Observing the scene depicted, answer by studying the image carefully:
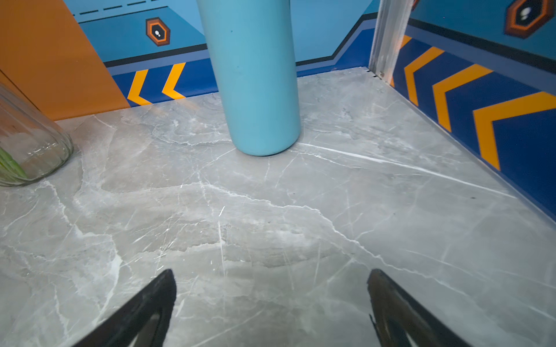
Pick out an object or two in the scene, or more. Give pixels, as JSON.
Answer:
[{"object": "glass vase", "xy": [29, 144]}]

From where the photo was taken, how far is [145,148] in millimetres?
309

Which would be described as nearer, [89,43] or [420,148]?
[420,148]

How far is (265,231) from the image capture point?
0.19 m

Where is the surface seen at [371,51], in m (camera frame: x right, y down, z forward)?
(0.227, -0.245, 0.440)

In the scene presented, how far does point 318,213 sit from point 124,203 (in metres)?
0.23

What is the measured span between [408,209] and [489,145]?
191 millimetres

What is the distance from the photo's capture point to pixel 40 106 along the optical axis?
0.45 meters

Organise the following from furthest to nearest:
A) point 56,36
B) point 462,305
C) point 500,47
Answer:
point 56,36
point 500,47
point 462,305

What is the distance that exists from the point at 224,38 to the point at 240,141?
110 millimetres

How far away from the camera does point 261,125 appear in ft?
0.74

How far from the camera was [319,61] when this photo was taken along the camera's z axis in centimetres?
44.3

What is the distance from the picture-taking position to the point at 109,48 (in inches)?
15.45

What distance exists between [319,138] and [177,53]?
1.153 feet

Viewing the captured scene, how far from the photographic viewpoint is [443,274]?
0.15 metres

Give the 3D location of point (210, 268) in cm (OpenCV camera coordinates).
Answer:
(-5.3, 8.3, 17.1)

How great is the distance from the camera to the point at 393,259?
15.7 cm

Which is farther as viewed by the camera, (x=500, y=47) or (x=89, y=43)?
(x=89, y=43)
